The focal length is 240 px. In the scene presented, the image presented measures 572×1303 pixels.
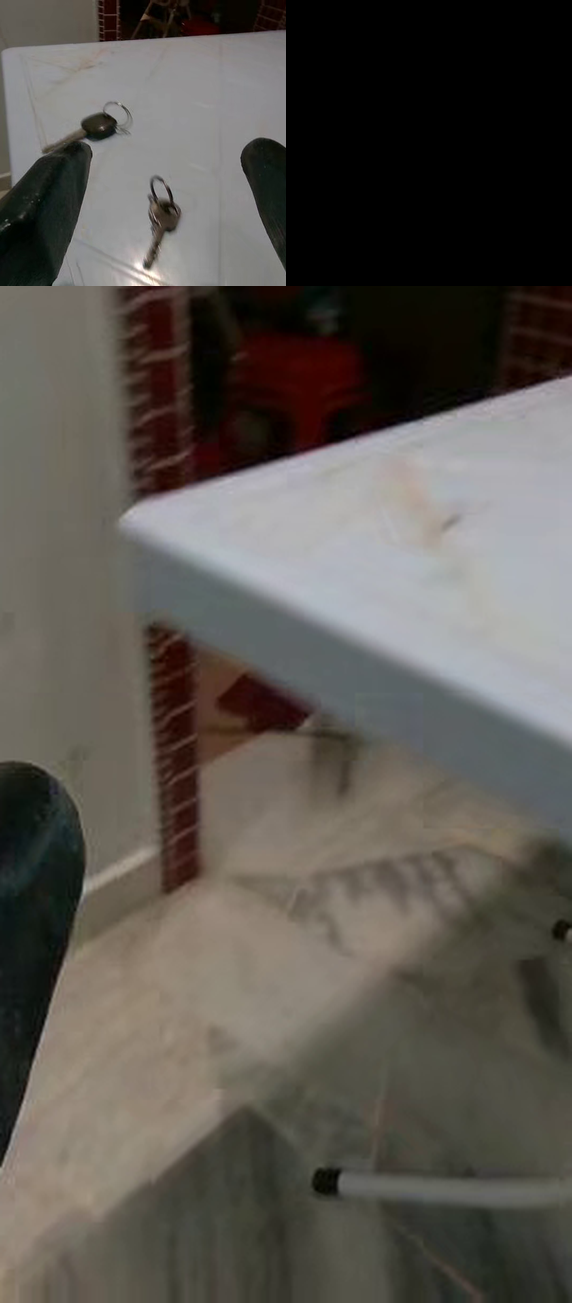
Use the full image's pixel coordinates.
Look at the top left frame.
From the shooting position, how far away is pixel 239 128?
0.28 metres

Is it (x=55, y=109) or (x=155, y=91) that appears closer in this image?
(x=55, y=109)

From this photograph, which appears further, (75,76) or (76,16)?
(76,16)

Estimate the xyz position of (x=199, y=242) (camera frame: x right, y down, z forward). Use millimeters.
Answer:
(40, 69, 169)

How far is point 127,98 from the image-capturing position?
31.3 centimetres

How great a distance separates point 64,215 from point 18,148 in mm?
180

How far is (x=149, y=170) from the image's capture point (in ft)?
0.72

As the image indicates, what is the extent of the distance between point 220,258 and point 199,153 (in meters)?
0.11

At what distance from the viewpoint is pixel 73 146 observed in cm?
9.3

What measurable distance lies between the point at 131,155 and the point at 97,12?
71.3cm

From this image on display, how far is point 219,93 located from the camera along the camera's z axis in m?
0.35

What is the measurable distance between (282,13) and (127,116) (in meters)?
1.18

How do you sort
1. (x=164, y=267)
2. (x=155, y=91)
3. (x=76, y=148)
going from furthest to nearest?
(x=155, y=91) > (x=164, y=267) > (x=76, y=148)

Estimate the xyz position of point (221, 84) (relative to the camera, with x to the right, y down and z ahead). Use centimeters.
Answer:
(12.2, -9.2, 37.2)

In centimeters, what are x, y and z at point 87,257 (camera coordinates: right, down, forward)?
(-3.5, 7.3, 15.6)

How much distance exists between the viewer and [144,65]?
405 mm

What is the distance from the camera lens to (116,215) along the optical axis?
181 mm

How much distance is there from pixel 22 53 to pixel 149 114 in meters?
0.26

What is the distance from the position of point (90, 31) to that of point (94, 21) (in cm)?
3.6

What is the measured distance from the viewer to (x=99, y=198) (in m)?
0.19

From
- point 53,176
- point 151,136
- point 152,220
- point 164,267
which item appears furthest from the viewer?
point 151,136

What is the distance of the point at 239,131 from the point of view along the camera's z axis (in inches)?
10.88
